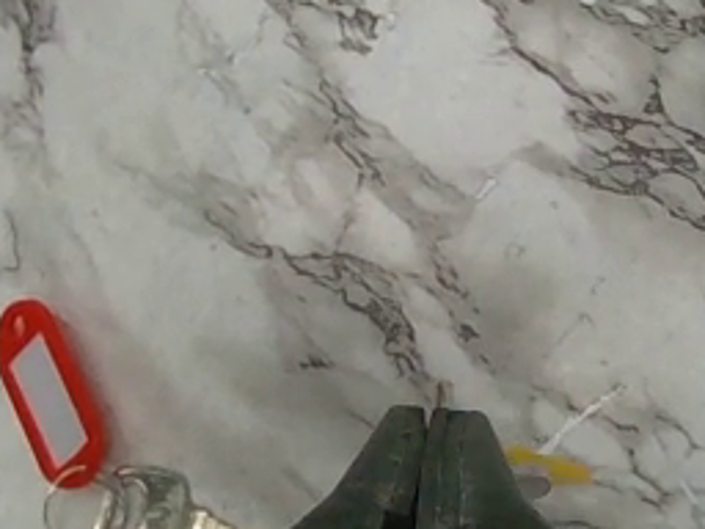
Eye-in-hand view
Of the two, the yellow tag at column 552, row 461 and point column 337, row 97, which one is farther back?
point column 337, row 97
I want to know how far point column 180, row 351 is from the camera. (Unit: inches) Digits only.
10.4
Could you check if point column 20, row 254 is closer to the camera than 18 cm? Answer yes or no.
No.
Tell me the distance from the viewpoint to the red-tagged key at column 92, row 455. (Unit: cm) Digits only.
25.7
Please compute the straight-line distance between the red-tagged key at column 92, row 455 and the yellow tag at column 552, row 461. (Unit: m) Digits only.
0.106
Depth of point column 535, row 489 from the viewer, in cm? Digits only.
23.3
